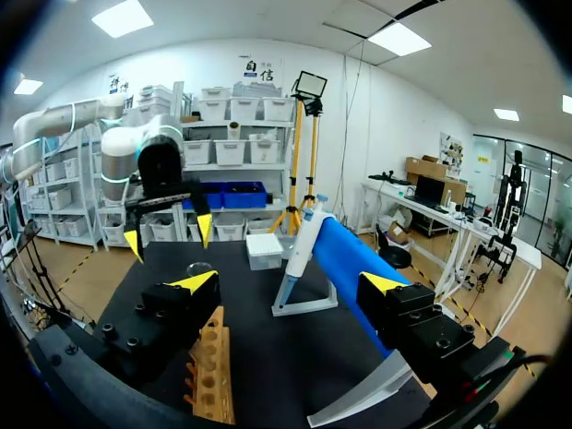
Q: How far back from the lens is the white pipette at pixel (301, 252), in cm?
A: 31.1 centimetres
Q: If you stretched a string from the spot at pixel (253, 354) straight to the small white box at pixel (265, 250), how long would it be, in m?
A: 0.330 metres
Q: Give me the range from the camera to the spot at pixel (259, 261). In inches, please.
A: 23.2 inches
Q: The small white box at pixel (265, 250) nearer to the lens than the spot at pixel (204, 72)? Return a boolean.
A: true
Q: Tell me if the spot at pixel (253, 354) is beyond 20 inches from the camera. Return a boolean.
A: false
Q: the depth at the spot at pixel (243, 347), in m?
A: 0.327 metres
